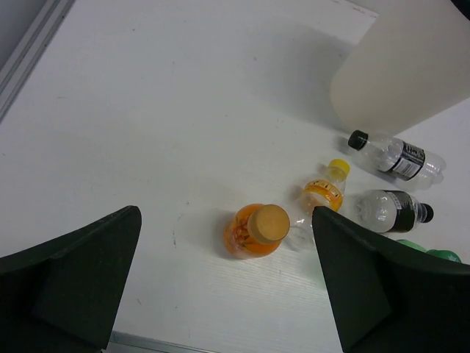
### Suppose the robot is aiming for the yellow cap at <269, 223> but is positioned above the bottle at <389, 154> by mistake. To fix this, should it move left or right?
left

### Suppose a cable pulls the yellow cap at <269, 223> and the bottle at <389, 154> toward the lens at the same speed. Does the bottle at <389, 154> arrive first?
no

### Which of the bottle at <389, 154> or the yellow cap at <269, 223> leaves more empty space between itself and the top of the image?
the yellow cap

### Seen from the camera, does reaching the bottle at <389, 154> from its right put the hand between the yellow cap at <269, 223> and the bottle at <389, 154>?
no

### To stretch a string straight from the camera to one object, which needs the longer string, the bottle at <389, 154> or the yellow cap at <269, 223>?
the bottle

